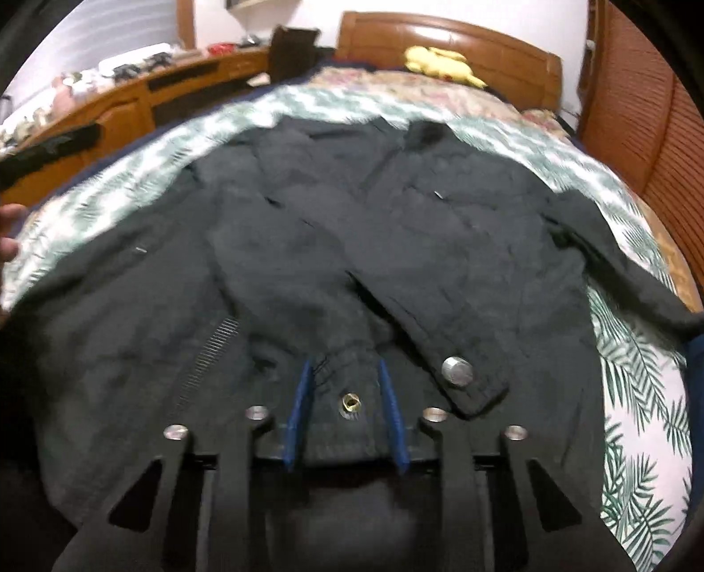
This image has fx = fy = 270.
Is the gap between the camera and pixel (x=358, y=378) smaller than 8 centimetres?
[a] No [b] Yes
=> [a] No
Pixel (x=421, y=91) closer than pixel (x=302, y=381)?
[a] Yes [b] No
=> [b] No
Report the depth difference of pixel (x=236, y=172) with respect to pixel (x=407, y=243).
[a] 8.5 centimetres [b] 5.0 centimetres
=> [a] 8.5 centimetres
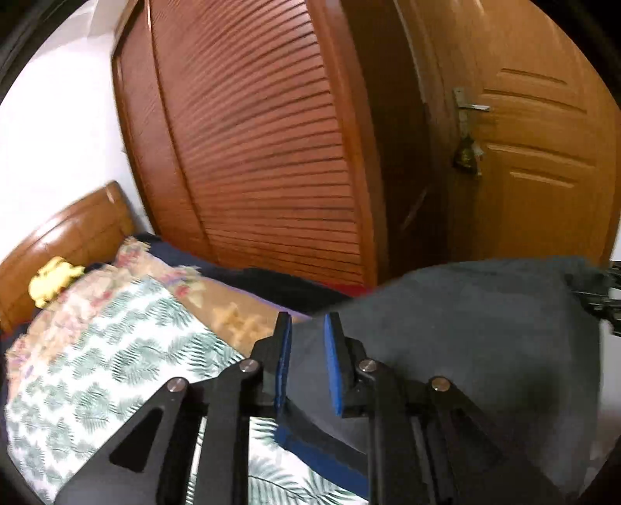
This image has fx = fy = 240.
Is the gap between the camera and pixel (x=153, y=242) smaller than 60 centimetres?
[a] No [b] Yes
=> [a] No
Pixel (x=333, y=254) closer than pixel (x=391, y=153)?
[a] Yes [b] No
=> [b] No
Report the depth difference of pixel (x=507, y=224) with respect to pixel (x=163, y=428).
[a] 119.8 centimetres [b] 57.2 centimetres
=> [b] 57.2 centimetres
